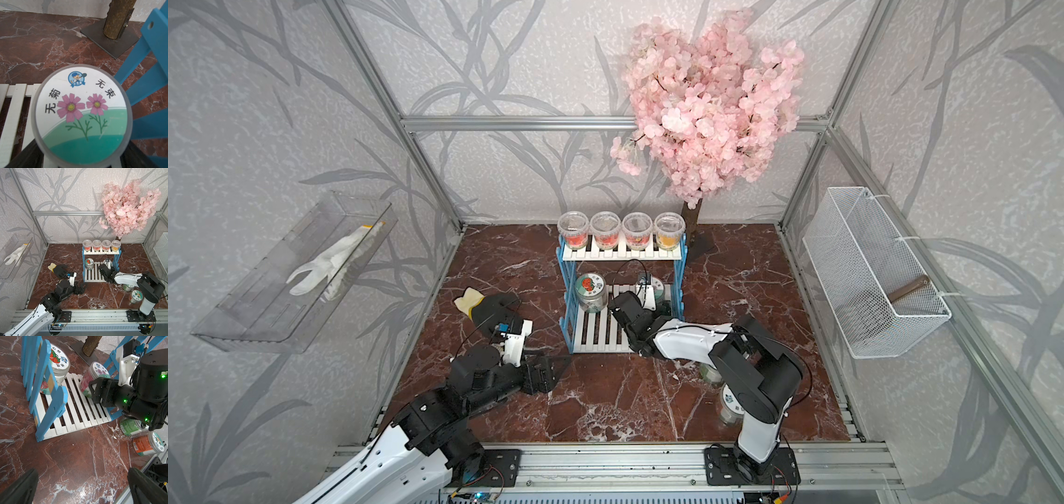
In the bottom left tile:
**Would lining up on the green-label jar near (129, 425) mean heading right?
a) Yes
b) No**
a

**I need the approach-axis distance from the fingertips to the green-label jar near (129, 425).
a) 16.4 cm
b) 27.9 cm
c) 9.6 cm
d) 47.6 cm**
b

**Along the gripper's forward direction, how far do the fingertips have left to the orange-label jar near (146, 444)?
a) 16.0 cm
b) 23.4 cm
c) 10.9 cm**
b

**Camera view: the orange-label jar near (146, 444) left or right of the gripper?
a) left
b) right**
b

